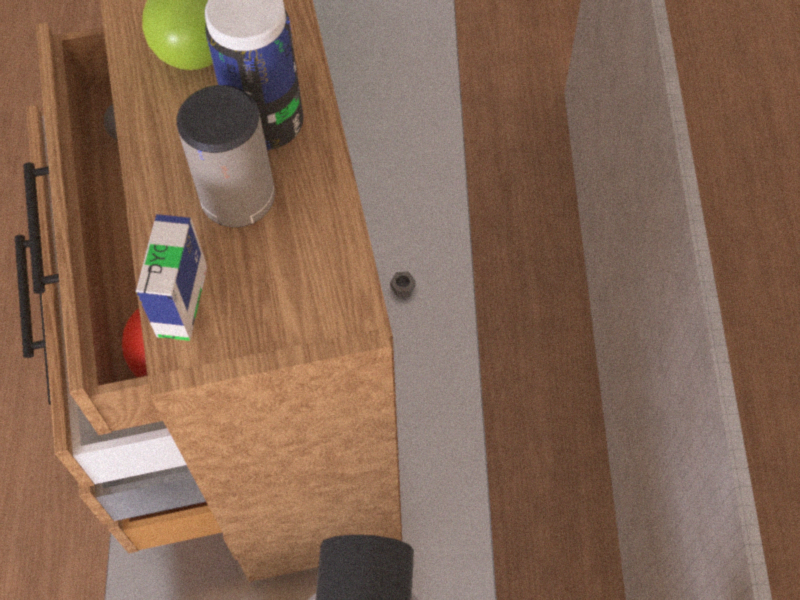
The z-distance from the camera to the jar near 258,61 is 0.93 m.
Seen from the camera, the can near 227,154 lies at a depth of 0.91 m.
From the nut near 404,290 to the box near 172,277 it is 0.79 m.
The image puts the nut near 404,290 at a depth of 1.66 m.
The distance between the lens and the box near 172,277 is 0.89 m.
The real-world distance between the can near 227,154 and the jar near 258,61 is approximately 0.08 m.
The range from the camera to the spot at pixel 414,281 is 1.67 m.
